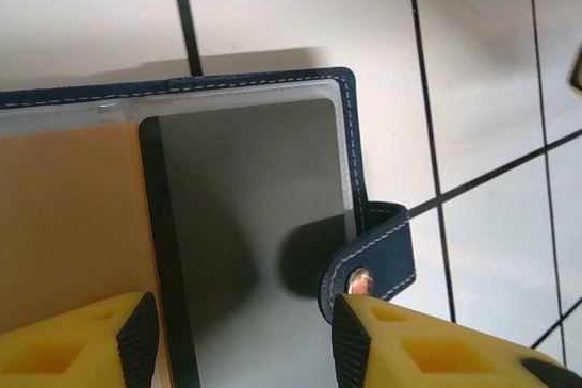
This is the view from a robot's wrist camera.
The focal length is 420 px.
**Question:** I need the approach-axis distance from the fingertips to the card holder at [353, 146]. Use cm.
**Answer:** 4.3

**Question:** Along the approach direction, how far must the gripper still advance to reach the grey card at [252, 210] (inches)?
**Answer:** 0.8

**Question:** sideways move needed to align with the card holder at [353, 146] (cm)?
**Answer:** right by 3.2

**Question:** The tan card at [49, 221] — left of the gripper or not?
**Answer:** yep

